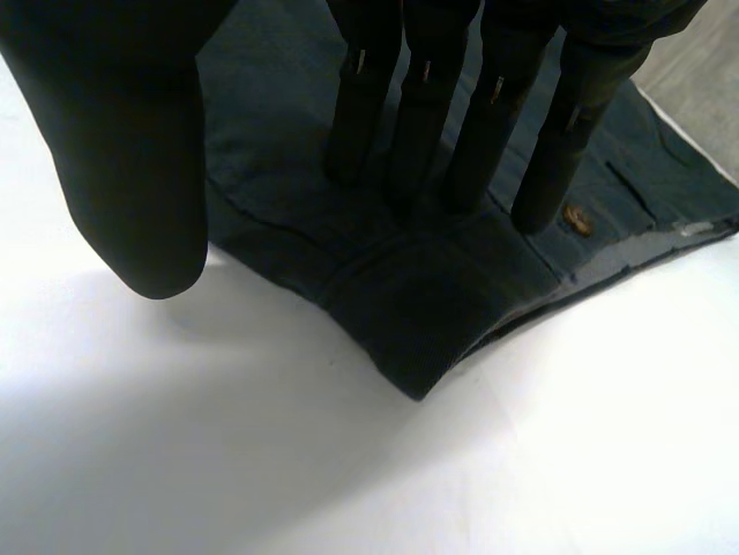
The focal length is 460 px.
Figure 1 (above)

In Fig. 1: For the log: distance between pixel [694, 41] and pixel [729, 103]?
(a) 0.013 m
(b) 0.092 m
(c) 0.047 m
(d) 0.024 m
b
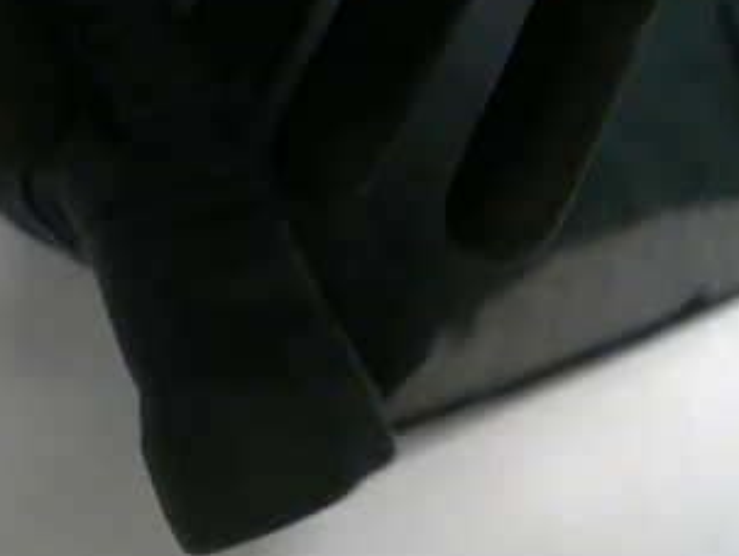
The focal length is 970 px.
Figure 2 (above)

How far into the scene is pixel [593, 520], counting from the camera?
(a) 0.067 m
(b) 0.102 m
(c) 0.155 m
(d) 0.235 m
d
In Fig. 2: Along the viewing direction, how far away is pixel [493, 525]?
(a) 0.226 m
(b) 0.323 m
a
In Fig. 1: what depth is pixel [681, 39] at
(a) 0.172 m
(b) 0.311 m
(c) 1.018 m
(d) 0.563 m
d
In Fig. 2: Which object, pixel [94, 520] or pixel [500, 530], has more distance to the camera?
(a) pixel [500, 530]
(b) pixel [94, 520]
a
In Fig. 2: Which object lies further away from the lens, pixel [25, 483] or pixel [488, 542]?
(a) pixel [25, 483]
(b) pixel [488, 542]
b
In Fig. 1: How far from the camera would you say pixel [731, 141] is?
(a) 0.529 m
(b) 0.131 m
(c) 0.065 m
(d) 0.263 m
a
